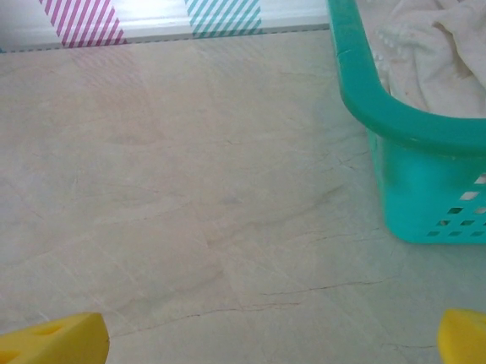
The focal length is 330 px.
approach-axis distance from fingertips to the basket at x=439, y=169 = 4.7 centimetres
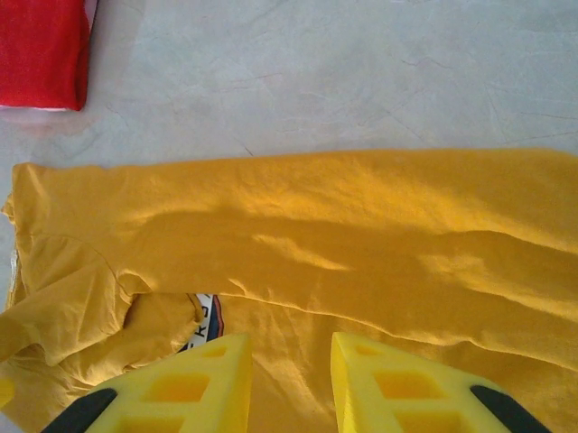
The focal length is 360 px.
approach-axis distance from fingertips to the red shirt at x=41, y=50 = 32.3 centimetres
